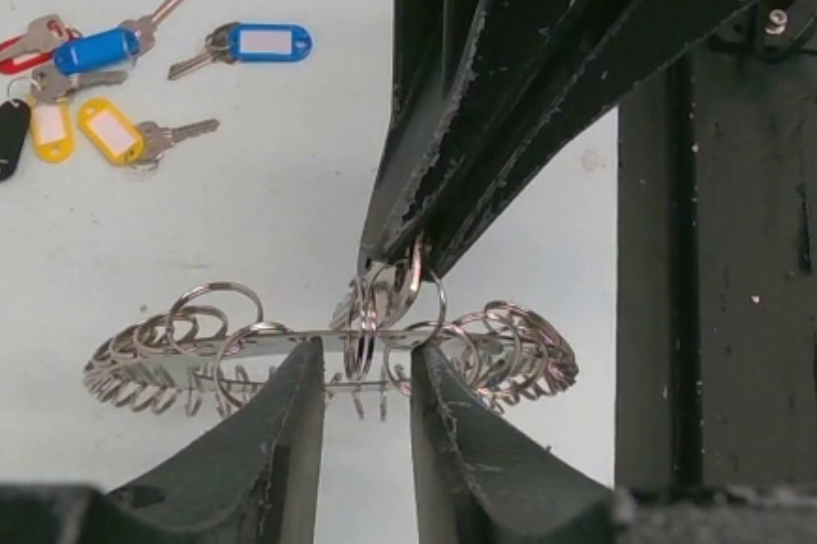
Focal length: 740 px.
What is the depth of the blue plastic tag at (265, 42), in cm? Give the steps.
Actual span ≈ 4.7 cm
Edge pixels: (229, 41), (310, 44)
Span in the image = √((310 − 229)² + (44 − 41)²) = 81 px
Depth = focal length × actual span / span in the image = 740 × 4.7 / 81 = 42.9 cm
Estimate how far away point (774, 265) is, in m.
0.389
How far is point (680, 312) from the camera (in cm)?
38.9
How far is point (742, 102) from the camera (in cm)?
41.8
